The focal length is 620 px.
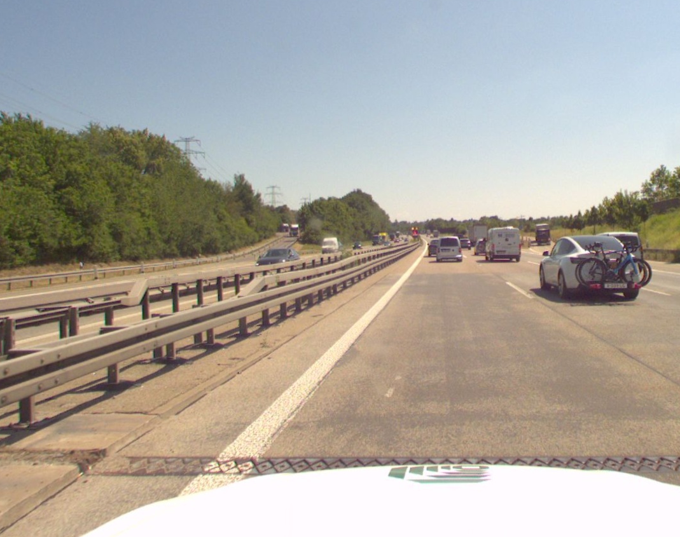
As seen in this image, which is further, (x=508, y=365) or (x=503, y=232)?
(x=503, y=232)

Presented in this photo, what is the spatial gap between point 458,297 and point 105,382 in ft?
35.0

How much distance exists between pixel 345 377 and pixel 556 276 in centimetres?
1078

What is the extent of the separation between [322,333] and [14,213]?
41.7 meters

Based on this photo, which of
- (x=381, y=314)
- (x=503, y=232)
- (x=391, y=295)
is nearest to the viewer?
(x=381, y=314)

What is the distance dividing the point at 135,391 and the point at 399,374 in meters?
2.69

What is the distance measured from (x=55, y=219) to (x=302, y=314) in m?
43.2

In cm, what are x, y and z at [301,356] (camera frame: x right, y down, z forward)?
(-42, 114, 848)

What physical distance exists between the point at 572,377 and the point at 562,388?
0.50 metres

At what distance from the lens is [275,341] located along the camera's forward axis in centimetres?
976

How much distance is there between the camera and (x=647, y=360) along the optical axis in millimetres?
7096

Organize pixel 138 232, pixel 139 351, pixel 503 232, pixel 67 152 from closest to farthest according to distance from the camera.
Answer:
1. pixel 139 351
2. pixel 503 232
3. pixel 67 152
4. pixel 138 232

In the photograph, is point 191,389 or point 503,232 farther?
point 503,232

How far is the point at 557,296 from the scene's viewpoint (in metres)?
15.3

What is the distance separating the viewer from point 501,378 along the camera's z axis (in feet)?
21.5

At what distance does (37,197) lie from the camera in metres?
47.9

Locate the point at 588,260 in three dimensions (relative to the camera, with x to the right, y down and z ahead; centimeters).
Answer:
(571, -16, 1336)

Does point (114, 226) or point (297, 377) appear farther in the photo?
point (114, 226)

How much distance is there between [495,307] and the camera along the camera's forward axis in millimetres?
13355

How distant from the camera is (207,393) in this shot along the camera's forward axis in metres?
6.50

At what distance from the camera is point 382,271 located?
100ft

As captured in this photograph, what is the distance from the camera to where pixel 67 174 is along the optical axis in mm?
55528

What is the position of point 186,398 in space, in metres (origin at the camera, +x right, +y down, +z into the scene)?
(-1.37, 1.19, 6.16)
